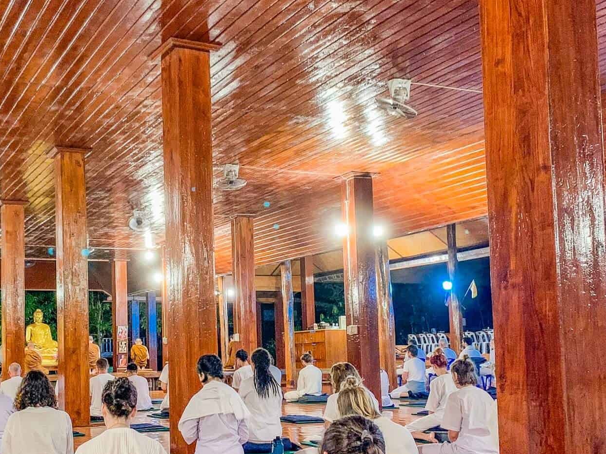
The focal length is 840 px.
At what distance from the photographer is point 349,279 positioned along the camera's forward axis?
12.5m

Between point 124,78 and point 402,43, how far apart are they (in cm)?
275

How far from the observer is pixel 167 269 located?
7595 mm

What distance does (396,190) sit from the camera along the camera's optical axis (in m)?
14.7

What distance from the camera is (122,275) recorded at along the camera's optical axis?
2365 cm

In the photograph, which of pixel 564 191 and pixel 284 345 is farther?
pixel 284 345

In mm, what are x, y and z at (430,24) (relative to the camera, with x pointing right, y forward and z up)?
(1110, 7575, 1787)

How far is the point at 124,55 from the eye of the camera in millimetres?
7785

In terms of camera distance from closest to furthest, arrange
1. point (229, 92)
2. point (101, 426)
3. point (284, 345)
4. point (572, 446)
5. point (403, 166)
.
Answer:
point (572, 446), point (229, 92), point (101, 426), point (403, 166), point (284, 345)

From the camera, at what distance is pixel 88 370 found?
35.1ft

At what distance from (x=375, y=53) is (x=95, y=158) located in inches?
202

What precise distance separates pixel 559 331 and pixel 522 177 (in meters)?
0.77

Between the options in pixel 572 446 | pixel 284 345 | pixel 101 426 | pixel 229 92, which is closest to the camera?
pixel 572 446

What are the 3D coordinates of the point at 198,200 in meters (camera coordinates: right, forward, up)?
(-0.93, 7.48, 0.24)

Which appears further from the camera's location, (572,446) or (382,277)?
(382,277)

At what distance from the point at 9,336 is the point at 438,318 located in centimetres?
1604

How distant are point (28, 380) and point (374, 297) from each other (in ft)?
23.9

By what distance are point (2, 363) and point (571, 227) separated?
1211 cm

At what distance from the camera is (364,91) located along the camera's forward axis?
9490 millimetres

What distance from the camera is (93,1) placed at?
21.5 feet

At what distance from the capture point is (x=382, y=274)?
50.2ft

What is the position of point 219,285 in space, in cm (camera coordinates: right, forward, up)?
(-255, 2572, -180)

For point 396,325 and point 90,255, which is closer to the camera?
point 90,255
